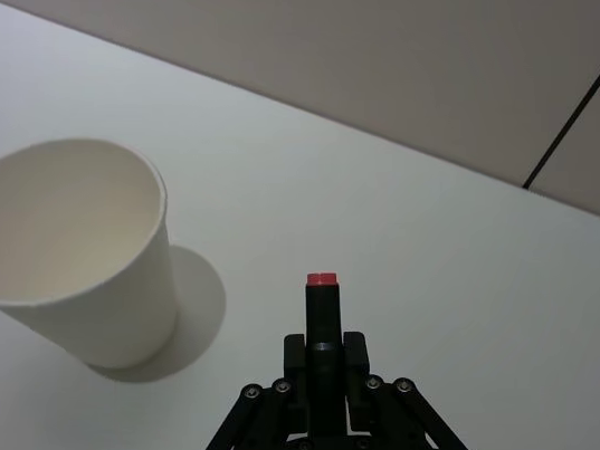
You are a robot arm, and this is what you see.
The surface at [390, 256]: less than 43 cm from camera? Write 1 for yes and 0 for no.
1
How much farther than the surface at [472, 437] is the surface at [439, 64] from the camera?
6.4 cm
how much deeper in the frame is the surface at [361, 227] than the surface at [102, 235]
7.6 cm
camera to the surface at [417, 182] distance pls
35.6 cm
Based on this photo, what's the distance between the surface at [541, 268] and the surface at [472, 437]?
13.6 cm
Depth reading at the surface at [541, 268]?
31.6 cm
dist the surface at [102, 235] to the surface at [439, 64]?
25.4 cm
